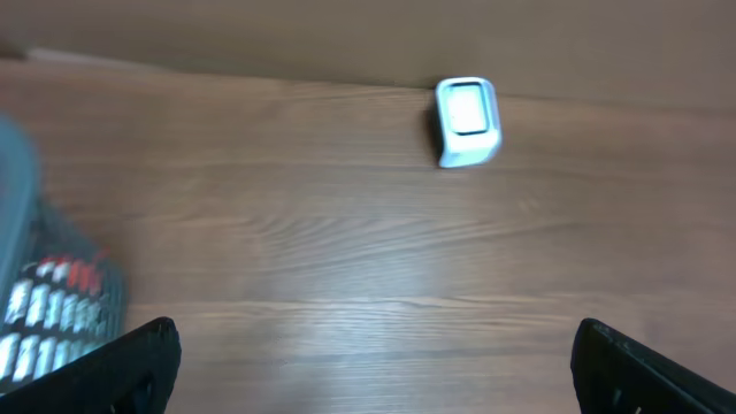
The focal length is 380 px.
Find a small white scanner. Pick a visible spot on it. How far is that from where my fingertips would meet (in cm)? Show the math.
Where the fingertips would meet: pixel (365, 340), depth ≈ 9.5 cm
Small white scanner: pixel (466, 93), depth ≈ 58.5 cm
Ahead = object depth - fingertip depth = 58.5 - 9.5 = 49.0 cm
Right of the fingertips ≈ 15.3 cm
Down from the fingertips ≈ -21.4 cm
Straight-line distance = sqrt(ahead^2 + right^2 + down^2) = sqrt(49.0^2 + 15.3^2 + (-21.4)^2) = 55.6 cm
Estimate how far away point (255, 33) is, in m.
0.58
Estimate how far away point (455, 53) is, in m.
0.62
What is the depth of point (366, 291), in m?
0.53
